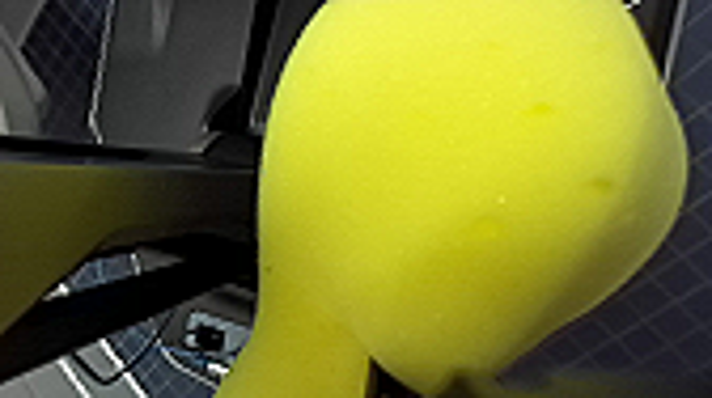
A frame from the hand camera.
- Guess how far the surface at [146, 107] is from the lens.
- 0.485 meters.
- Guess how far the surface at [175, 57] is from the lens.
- 0.473 meters.
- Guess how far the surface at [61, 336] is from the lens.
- 0.138 meters.
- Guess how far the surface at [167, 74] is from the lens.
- 0.477 meters.
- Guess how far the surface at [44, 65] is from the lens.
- 0.961 meters.
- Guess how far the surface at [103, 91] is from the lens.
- 0.508 meters.
